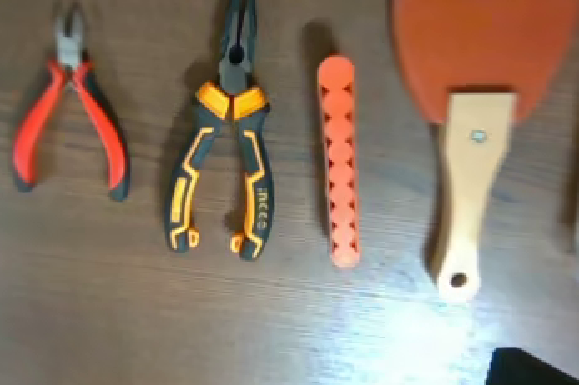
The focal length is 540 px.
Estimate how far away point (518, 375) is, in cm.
8.5
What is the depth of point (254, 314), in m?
0.36
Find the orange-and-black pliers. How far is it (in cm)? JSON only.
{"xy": [231, 100], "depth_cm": 29.7}
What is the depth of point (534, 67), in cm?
29.1
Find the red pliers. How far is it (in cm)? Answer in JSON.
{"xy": [67, 67], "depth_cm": 30.3}
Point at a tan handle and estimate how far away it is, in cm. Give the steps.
Pixel: (476, 132)
Opposite edges: (449, 301), (482, 93)
Size in pixels = √((482 − 449)² + (301 − 93)²) = 211 px
True size ≈ 12.7 cm
Depth = focal length × true size ÷ size in pixels = 540 × 12.7 ÷ 211 = 32.5 cm
